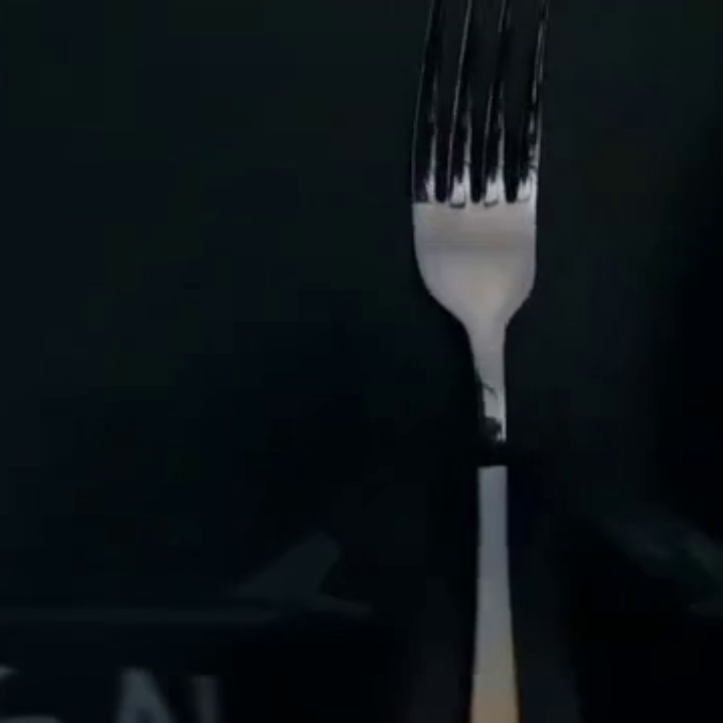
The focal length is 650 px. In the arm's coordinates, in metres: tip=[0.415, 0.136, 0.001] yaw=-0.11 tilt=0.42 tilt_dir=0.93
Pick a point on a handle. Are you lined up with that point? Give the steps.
Handle: at (495, 563)
Going straight down, the gripper lands at: (490, 481)
Error right in the image ≈ -0.002 m
Error up in the image ≈ -0.012 m
Image right, in the arm's axes = (cos(yaw), sin(yaw)) = (cos(-0.11), sin(-0.11)) = (0.994, -0.110)
Image up, in the arm's axes = (-sin(yaw), cos(yaw)) = (0.110, 0.994)
Move = error right × image right + error up × image up = -0.002 × (0.994, -0.110) + (-0.012) × (0.110, 0.994) = (-0.003, -0.012) m
Goal = tip + move = (0.415, 0.136) + (-0.003, -0.012) = (0.412, 0.124) m
Distance to move = √((-0.003)² + (-0.012)²) = 0.012 m
Lined up (within 0.02 m)? 0.012 < 0.02, so yes
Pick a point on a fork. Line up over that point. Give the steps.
Fork: at (474, 239)
Going straight down, the gripper lands at: (490, 481)
Error right in the image ≈ -0.005 m
Error up in the image ≈ 0.038 m
Image right, in the arm's axes = (cos(yaw), sin(yaw)) = (cos(-0.11), sin(-0.11)) = (0.994, -0.110)
Image up, in the arm's axes = (-sin(yaw), cos(yaw)) = (0.110, 0.994)
Move = error right × image right + error up × image up = -0.005 × (0.994, -0.110) + 0.038 × (0.110, 0.994) = (-0.001, 0.038) m
Goal = tip + move = (0.415, 0.136) + (-0.001, 0.038) = (0.414, 0.174) m
Distance to move = √((-0.001)² + 0.038²) = 0.038 m
Lined up already (within 0.02 m)? 0.038 ≥ 0.02, so no
